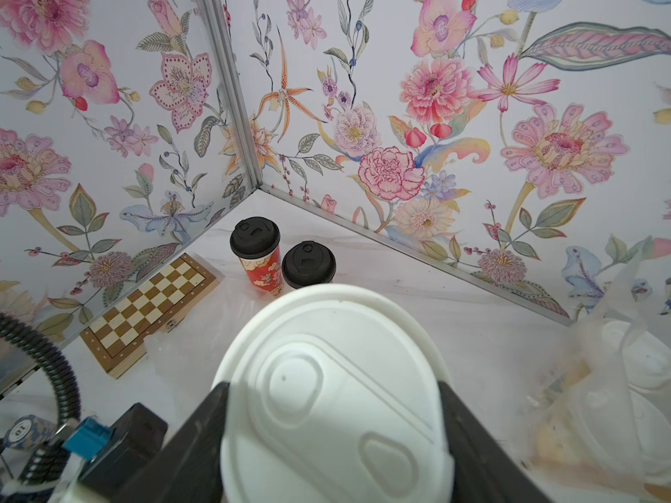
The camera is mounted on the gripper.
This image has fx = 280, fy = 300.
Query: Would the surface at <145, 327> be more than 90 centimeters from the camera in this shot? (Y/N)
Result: N.
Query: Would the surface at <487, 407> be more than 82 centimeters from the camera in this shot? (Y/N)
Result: N.
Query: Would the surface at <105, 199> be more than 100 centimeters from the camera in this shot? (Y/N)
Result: N.
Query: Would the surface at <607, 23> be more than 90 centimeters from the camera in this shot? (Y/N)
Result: N.
